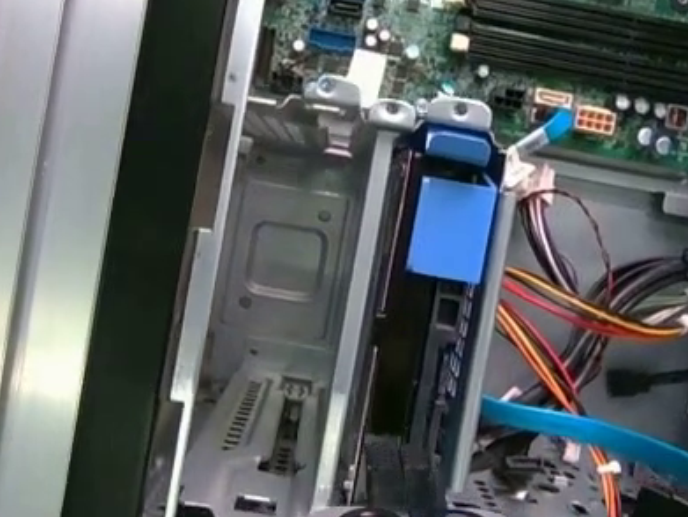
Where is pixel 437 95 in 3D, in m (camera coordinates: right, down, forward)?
(0.044, -0.077, 0.325)

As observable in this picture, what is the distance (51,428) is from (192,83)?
253 mm

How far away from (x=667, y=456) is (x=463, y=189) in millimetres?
99

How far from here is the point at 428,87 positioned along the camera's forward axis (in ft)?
1.07

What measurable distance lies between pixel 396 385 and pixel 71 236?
218 mm

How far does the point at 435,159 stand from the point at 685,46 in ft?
0.67

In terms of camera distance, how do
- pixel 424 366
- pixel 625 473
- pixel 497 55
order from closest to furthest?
pixel 424 366 → pixel 497 55 → pixel 625 473

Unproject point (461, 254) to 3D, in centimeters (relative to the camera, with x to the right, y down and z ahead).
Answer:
(3.2, -0.1, 19.0)

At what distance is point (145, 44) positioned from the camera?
0.17 m

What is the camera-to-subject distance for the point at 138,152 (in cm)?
17.0

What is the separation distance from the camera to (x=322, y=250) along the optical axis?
34.6cm

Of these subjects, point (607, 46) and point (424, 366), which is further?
point (607, 46)

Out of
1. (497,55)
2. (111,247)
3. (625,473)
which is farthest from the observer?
(625,473)

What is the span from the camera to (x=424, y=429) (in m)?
0.20

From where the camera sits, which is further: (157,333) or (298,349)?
(298,349)

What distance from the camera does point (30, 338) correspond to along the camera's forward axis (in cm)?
35.2

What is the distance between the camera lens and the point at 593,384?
1.169ft

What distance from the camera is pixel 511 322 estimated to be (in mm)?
283

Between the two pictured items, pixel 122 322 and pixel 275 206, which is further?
pixel 275 206

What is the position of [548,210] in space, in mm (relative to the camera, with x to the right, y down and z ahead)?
(101, -24, 341)

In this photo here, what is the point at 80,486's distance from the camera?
0.18 meters

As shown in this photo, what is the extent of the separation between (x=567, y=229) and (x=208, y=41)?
0.754 feet

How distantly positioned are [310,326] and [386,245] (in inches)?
6.28
